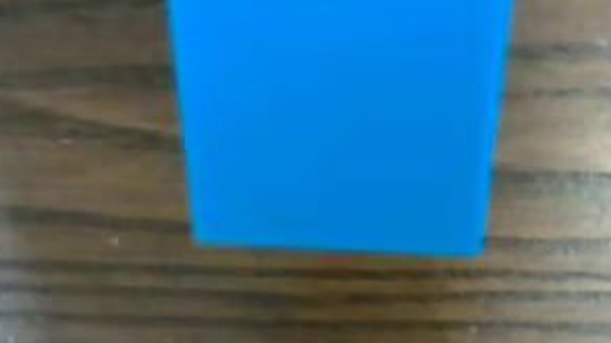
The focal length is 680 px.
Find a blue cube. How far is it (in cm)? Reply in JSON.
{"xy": [339, 11], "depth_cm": 5.2}
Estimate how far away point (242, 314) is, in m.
0.098
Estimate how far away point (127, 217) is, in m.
0.091
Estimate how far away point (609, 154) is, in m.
0.085
